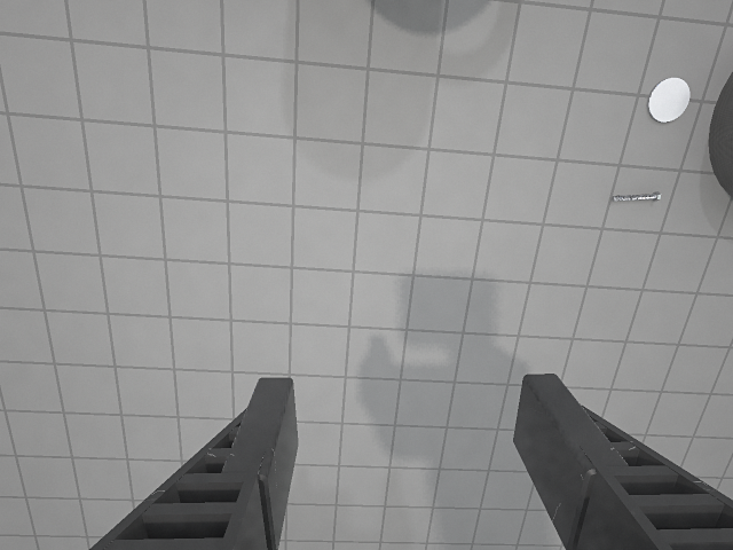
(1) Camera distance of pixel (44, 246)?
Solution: The distance from the camera to pixel (44, 246) is 0.219 m.
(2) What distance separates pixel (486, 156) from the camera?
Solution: The range from the camera to pixel (486, 156) is 0.214 m.
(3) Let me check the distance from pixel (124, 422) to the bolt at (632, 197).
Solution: Taking depth into account, pixel (124, 422) and the bolt at (632, 197) are 0.339 m apart.
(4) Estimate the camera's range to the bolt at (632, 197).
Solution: The estimated depth of the bolt at (632, 197) from the camera is 0.221 m.
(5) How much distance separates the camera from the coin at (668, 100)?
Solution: Seen from the camera, the coin at (668, 100) lies at a depth of 0.207 m.
